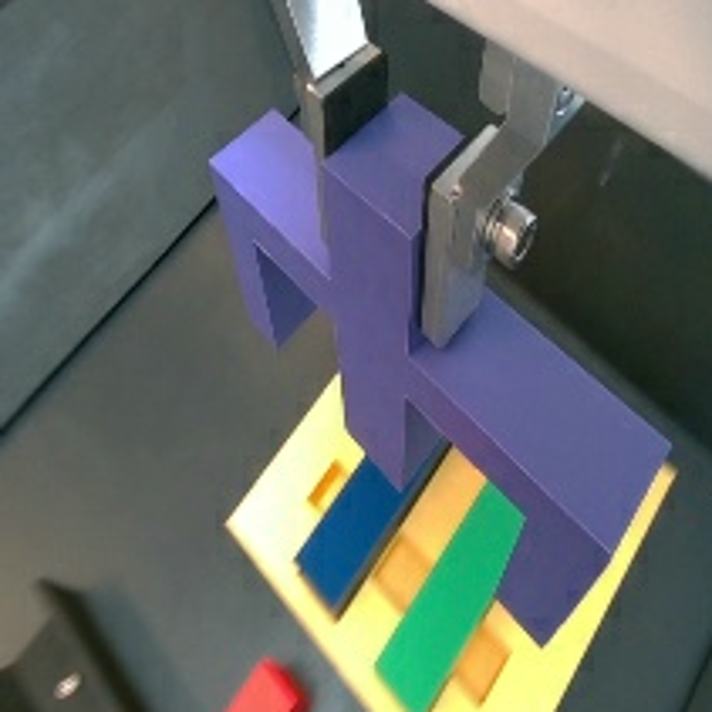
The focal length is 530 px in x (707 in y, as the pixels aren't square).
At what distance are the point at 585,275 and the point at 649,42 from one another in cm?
40.6

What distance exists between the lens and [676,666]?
1.222ft

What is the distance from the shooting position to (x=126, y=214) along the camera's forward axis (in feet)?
1.718

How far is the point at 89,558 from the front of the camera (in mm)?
440

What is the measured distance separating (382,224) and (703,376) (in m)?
0.379

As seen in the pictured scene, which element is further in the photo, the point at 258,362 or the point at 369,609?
the point at 258,362

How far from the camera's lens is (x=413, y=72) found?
1.570 feet

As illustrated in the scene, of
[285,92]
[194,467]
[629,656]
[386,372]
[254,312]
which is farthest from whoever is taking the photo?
[285,92]

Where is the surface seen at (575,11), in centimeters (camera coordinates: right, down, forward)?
(2.9, -3.4, 6.8)

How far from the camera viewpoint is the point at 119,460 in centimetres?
46.9

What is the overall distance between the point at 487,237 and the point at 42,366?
503mm

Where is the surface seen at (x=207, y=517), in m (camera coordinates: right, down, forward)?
(-0.125, 0.103, 0.444)

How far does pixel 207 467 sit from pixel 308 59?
0.376 metres

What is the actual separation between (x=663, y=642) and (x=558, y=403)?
0.334 meters

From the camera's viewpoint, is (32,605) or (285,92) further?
(285,92)

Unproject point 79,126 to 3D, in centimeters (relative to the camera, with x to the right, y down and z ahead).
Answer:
(-26.0, -16.2, 50.2)

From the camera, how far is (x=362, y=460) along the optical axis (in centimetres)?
36.5

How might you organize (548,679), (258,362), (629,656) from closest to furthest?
(548,679) → (629,656) → (258,362)

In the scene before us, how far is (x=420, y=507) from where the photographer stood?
1.233 ft

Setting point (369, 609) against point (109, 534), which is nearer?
point (369, 609)

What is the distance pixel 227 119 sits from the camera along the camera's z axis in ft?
1.841

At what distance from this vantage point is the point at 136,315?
52.2cm

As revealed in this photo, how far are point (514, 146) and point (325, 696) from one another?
360 mm
